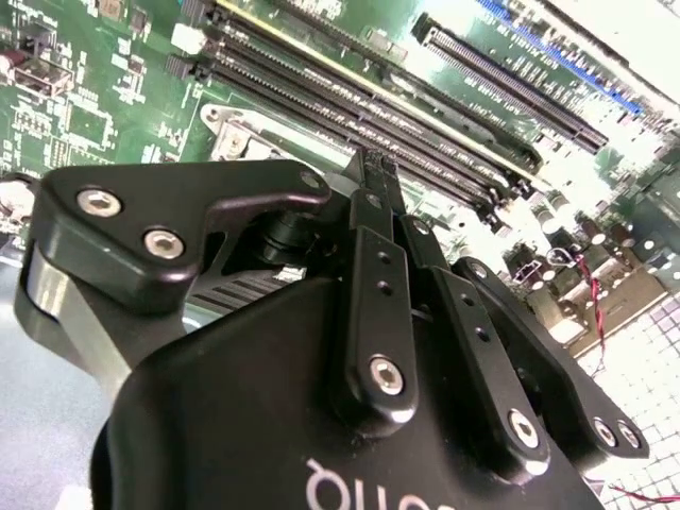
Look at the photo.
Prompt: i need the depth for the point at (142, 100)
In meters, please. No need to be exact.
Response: 0.17m.

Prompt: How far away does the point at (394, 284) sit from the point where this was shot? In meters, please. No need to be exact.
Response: 0.09m.

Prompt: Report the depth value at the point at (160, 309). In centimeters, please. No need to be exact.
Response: 7cm.

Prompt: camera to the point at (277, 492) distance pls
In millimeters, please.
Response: 52mm.

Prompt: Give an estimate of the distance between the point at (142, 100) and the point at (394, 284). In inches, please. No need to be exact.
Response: 5in.

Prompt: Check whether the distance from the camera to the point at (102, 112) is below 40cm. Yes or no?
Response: Yes.

